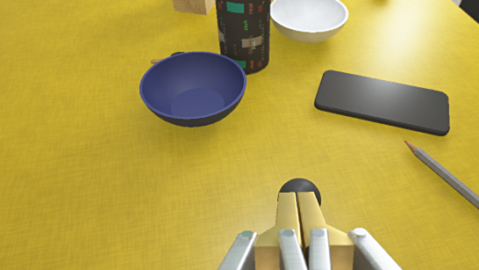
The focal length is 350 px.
How far forward is the can at 245,32, measured from the fingertips along where the gripper points?
11.6 inches

Looking at the image, is the can at 245,32 situated on the gripper's left or right?
left

What's the fingertip-to-target distance if the target is the bowl at 193,88?
12.4 inches

the spot at pixel 45,226 relative to the jaws, all three axes please
8.6 inches left / 3.5 inches down / 5.0 inches forward

How far is the phone at 384,102 in front of your fingers, counting only the direction they point?
10.9 inches

The phone at 384,102, left of the hand or right of it?
right

